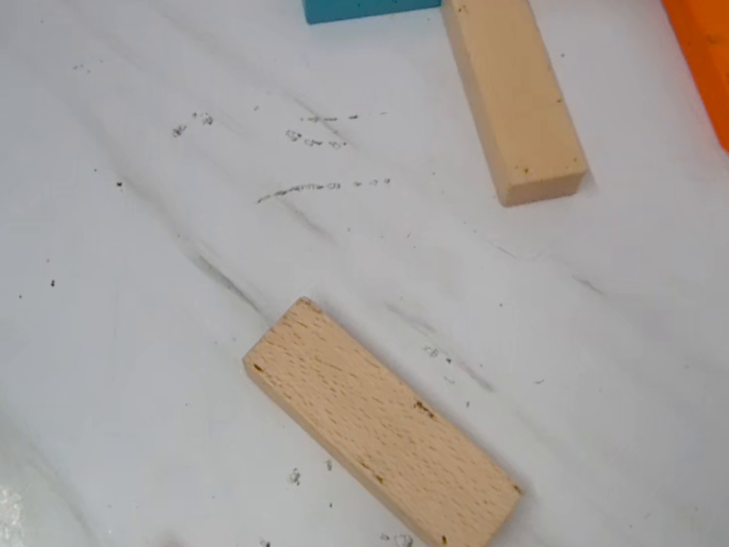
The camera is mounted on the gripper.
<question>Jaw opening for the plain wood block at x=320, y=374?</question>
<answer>2.9 centimeters</answer>
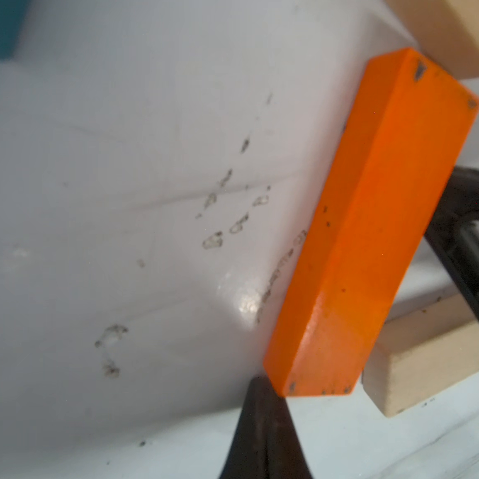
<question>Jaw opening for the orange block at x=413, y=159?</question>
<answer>3.0 centimeters</answer>
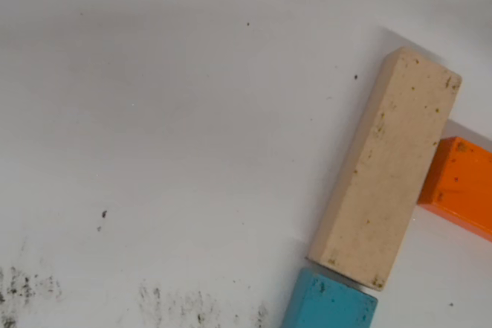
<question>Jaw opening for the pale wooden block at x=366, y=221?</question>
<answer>3.2 centimeters</answer>
